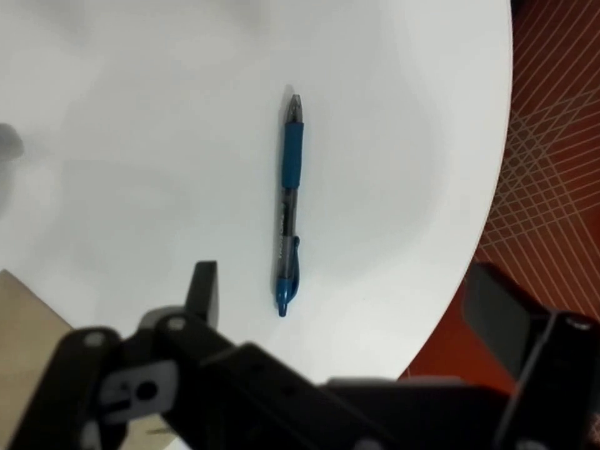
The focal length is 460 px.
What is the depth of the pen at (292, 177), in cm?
29.8
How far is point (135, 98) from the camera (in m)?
0.264
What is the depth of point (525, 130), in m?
0.588
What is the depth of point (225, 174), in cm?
28.3
